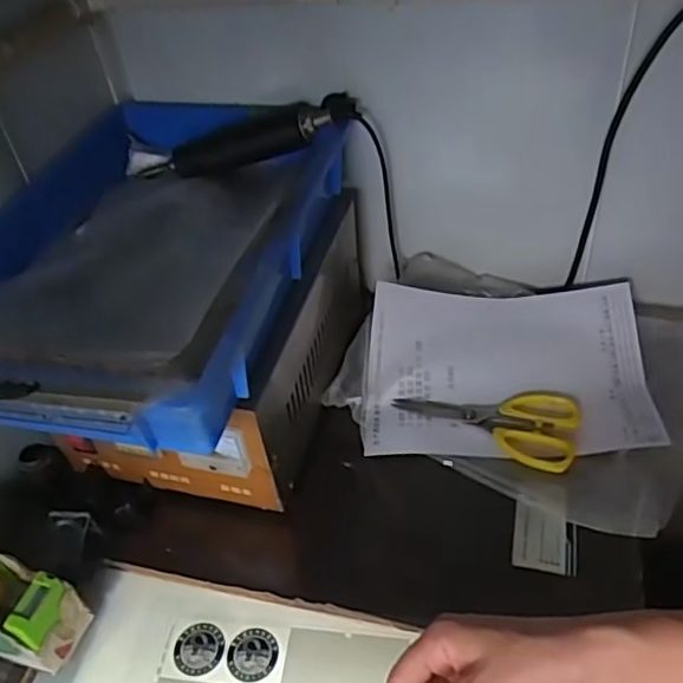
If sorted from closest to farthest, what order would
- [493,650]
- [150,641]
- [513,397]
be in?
[493,650], [150,641], [513,397]

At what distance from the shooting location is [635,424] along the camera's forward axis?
670 millimetres

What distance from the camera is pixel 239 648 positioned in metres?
0.55

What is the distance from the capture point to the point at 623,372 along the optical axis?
0.71 meters

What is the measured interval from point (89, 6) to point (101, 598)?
554 mm

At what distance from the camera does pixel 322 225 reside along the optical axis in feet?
2.21

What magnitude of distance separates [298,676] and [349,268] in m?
0.42

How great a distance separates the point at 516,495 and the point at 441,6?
1.463 feet

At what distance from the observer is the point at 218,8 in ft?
2.04

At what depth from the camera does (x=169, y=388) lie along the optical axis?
423 millimetres

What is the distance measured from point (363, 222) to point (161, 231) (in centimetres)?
24.3

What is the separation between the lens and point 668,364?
749 mm

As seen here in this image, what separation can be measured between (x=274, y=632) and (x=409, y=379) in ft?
0.96

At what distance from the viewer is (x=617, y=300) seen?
2.451ft

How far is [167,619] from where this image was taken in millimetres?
571

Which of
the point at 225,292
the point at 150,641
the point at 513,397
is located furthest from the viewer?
the point at 513,397

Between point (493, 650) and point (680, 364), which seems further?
point (680, 364)

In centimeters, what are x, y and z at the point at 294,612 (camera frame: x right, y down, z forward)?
(-4.0, 23.1, 56.9)

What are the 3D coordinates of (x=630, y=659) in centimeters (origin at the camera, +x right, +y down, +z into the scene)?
(14.7, 16.2, 33.9)

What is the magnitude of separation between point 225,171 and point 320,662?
0.48 metres

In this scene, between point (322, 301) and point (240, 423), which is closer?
point (240, 423)

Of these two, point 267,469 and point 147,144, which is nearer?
point 267,469

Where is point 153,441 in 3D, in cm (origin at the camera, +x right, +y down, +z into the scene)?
(-13.3, 7.1, 47.2)
